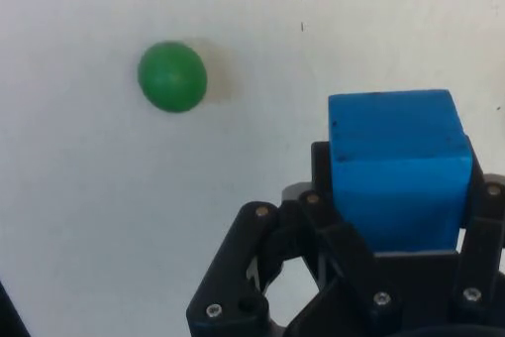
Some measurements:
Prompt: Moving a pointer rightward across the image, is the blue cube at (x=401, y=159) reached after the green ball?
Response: yes

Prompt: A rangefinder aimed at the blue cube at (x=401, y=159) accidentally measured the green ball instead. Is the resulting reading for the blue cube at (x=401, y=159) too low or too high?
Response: too high

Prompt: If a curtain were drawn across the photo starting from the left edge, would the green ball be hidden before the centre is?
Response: yes

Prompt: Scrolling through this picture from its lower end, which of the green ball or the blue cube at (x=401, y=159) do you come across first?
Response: the blue cube

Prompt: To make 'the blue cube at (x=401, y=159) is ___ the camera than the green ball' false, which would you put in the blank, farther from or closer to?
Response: farther from

